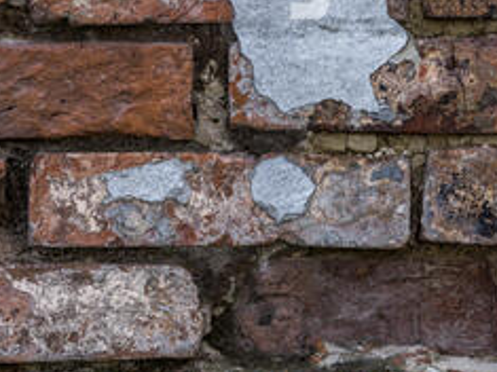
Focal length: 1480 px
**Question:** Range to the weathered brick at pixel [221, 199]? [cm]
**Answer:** 90.5 centimetres

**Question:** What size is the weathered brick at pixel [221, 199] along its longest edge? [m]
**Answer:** 0.230 metres

